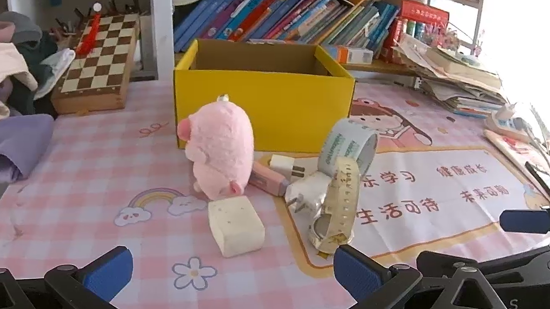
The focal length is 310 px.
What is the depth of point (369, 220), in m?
0.331
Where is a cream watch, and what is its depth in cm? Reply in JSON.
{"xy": [331, 228], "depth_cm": 26.0}
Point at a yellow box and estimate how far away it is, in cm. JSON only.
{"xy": [294, 91], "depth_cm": 38.8}
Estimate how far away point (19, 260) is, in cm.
26.0
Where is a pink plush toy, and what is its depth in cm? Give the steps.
Location: (218, 135)
Edge pixels: (188, 158), (253, 138)
Span in the image = √((253 - 188)² + (158 - 138)²) = 68 px
True span ≈ 7.2 cm
Depth = focal length × true span / span in the image = 310 × 7.2 / 68 = 32.8 cm
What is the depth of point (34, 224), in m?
0.305
